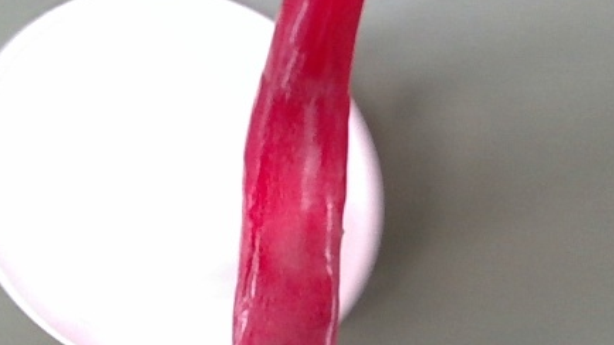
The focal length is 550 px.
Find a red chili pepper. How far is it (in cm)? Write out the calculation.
Pixel: (296, 156)
Edges: (243, 202), (342, 211)
Size in pixels = √((342 - 243)² + (211 - 202)²) = 99 px
True size ≈ 2.2 cm
Depth = focal length · true size / size in pixels = 550 · 2.2 / 99 = 12.2 cm
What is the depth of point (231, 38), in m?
0.24
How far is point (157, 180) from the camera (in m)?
0.28
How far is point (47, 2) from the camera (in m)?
0.26
